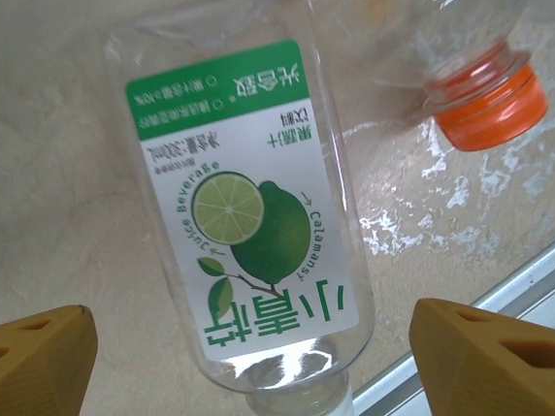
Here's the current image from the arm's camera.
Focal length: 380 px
**Question:** Where's the orange-capped bottle located at (x=483, y=111) relative to you, gripper frame, all three ways? I need it in cm. No need to be exact. Answer in JSON. Count right and down and forward as positive.
**Answer:** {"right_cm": 7, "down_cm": -4, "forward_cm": 4}

**Question:** Which way in the onboard image, up or down, gets the tool pointing at the green lime label located at (x=245, y=212)? Answer in JSON.
**Answer:** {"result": "up"}

**Question:** Estimate how far from the lens the green lime label located at (x=245, y=212) is. I need it in cm. No need to be exact. Answer in JSON.
**Answer:** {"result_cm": 12}

